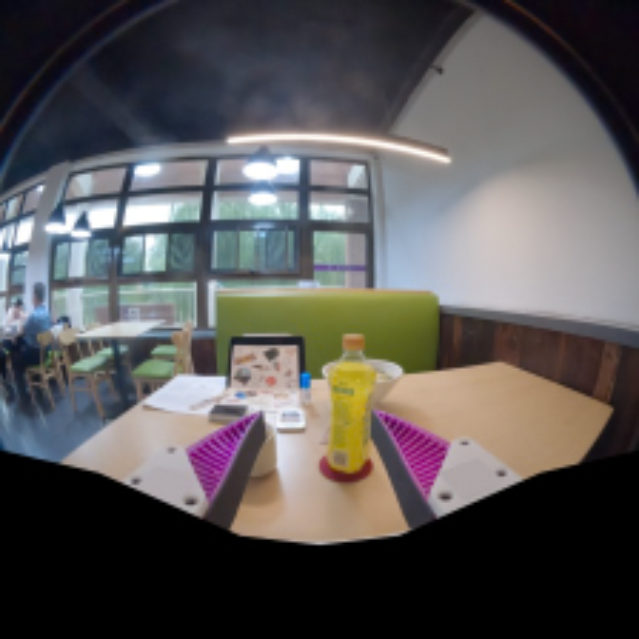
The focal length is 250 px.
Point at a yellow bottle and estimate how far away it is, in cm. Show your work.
Position in the image: (352, 406)
Opposite edges: (331, 404), (368, 405)
Span in the image = sqrt((368 - 331)^2 + (405 - 404)^2) = 37 px
Real span: about 4.8 cm
Distance from the camera = focal length * real span / span in the image = 250 * 4.8 / 37 = 32.4 cm
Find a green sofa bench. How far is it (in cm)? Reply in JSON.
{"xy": [332, 323], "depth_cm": 138.7}
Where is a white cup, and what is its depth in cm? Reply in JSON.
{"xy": [266, 457], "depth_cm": 32.7}
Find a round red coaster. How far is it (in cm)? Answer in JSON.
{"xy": [346, 477], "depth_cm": 32.5}
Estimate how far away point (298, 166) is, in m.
3.057
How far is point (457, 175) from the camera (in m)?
1.387
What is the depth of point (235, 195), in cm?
292.0
